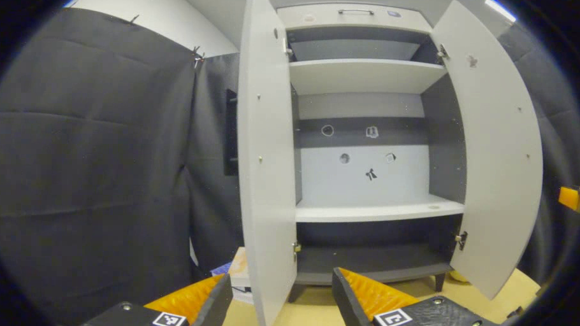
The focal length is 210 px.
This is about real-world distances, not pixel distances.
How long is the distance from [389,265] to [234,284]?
1.623 feet

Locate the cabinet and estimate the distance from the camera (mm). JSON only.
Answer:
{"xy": [362, 150], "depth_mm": 741}

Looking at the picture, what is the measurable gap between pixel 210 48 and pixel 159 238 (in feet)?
8.380

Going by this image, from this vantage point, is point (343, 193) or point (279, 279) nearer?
point (279, 279)

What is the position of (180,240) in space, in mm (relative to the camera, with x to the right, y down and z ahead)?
(-587, 471, 908)

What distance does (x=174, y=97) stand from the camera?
0.993m

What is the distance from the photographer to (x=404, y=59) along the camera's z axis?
649 mm

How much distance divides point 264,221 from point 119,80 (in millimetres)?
998

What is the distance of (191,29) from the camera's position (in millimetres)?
1741

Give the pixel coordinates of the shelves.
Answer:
(371, 211)

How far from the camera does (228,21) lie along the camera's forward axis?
87.68 inches

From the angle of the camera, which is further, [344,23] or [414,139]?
[414,139]

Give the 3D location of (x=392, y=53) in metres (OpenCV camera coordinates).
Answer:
(0.412, -0.493, 0.619)

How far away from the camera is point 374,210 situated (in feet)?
1.771

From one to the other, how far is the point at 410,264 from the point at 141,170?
3.764 ft

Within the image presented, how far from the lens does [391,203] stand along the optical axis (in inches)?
28.22

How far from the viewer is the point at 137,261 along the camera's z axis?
0.628 m

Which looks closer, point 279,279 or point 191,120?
point 279,279

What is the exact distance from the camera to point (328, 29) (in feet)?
1.720
